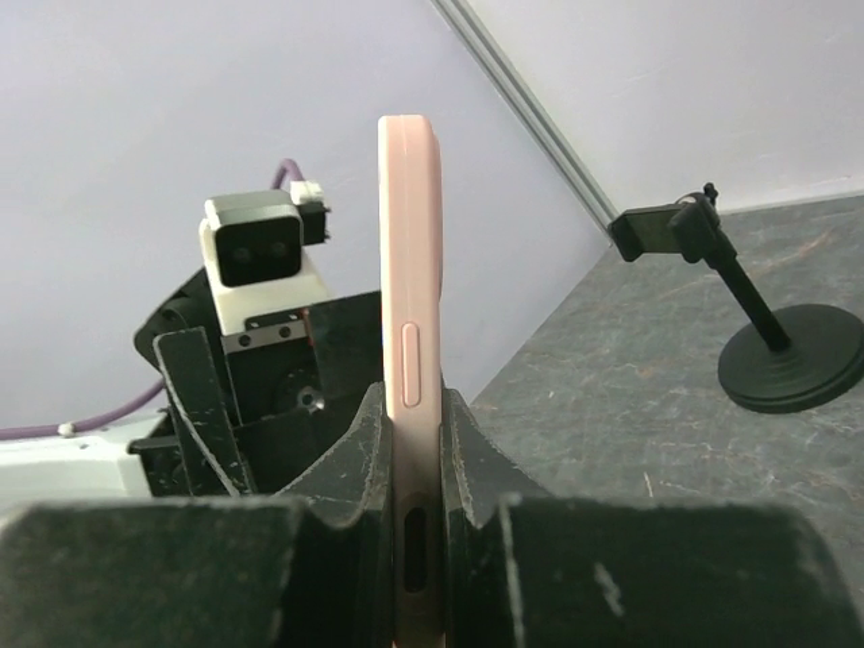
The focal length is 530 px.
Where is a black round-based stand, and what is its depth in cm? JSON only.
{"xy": [797, 378], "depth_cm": 40.2}
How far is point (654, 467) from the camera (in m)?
0.457
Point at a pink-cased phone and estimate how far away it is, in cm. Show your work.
Pixel: (409, 155)
Endpoints: (385, 381), (441, 380)
Apparent span = sqrt((441 - 385)**2 + (381 - 380)**2) = 56 px
Real span ~ 1.2 cm
Depth = focal length * real span / apparent span = 530 * 1.2 / 56 = 11.4 cm
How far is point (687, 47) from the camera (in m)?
0.587
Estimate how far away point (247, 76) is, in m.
0.705
